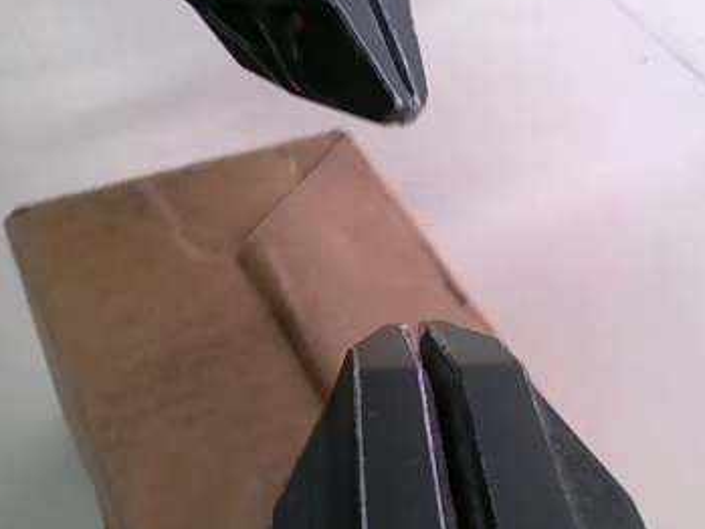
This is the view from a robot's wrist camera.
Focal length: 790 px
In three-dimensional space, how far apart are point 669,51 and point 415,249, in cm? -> Around 21.3 centimeters.
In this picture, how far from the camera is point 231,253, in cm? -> Around 12.8 centimeters.
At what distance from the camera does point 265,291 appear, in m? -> Around 0.124 meters.
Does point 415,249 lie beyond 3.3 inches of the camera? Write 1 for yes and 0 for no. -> 1
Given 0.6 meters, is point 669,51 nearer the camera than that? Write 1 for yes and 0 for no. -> 1
